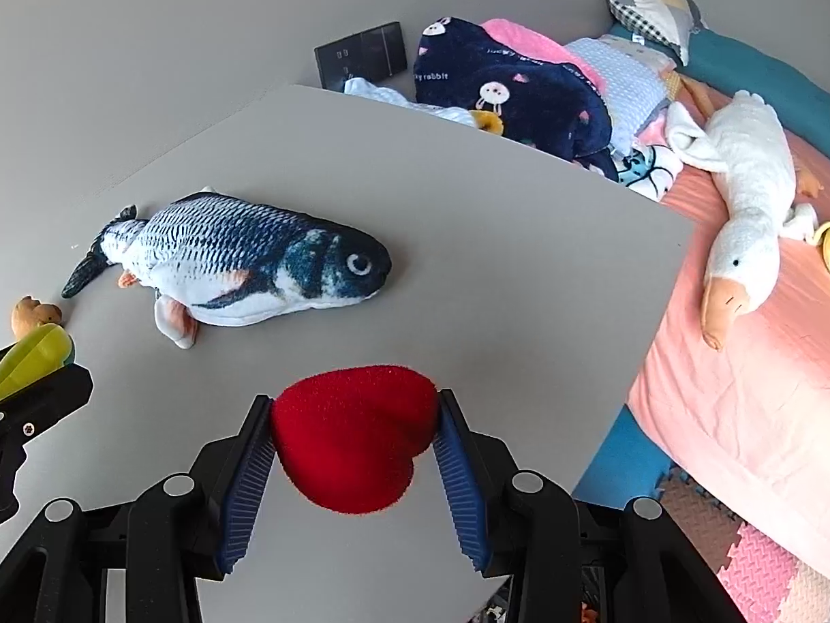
1. In a vertically flipped version of this photo, is the plush fish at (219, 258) on the left or right?
1: right 2: left
2
2. Suppose the robot wants the plush fish dead centre in its view. Should it rotate the camera left or right?
1: right 2: left
2
3. To make the plush fish as far from the camera as the red plush heart, which way would the plush fish need to move, toward the camera or away from the camera?
1: away from the camera 2: toward the camera
2
4. Would the red plush heart need a longer hook than the plush fish to pull it in to the camera?
1: yes 2: no
2
